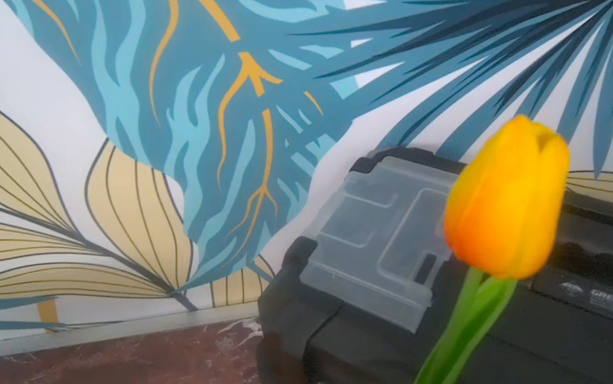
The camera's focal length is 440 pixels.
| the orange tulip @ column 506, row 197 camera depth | 0.12 m |
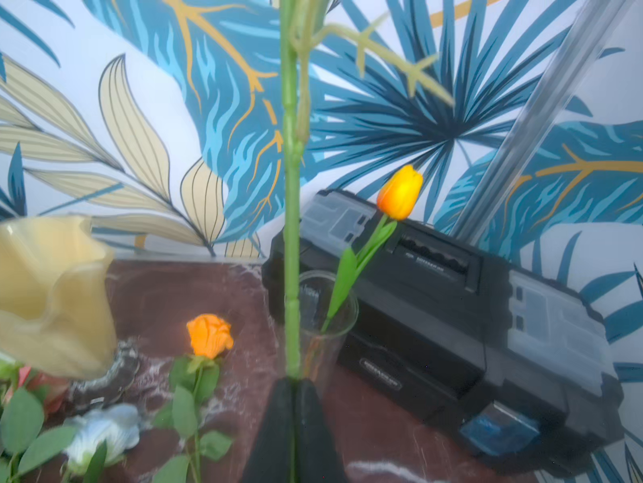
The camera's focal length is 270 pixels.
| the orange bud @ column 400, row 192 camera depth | 0.25 m |
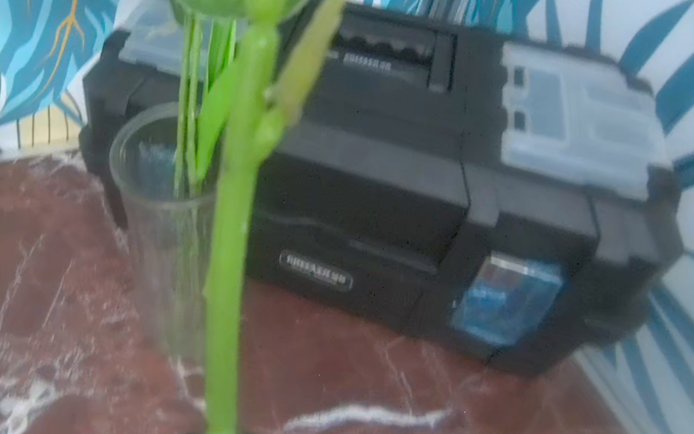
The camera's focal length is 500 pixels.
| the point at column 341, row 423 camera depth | 0.42 m |
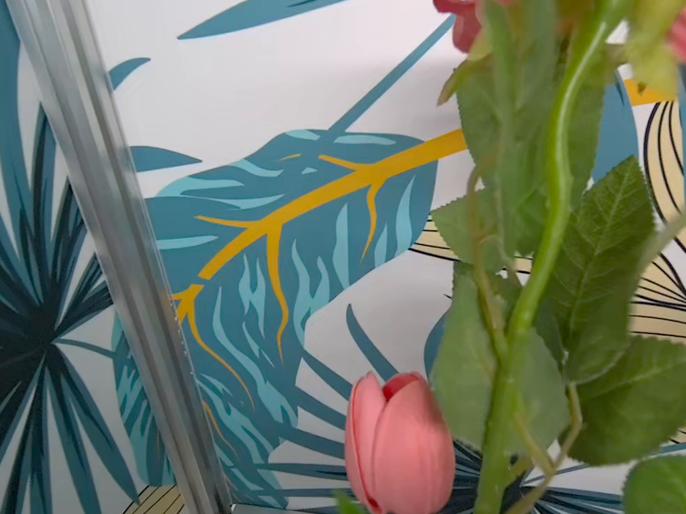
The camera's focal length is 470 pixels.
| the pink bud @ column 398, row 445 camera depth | 0.14 m |
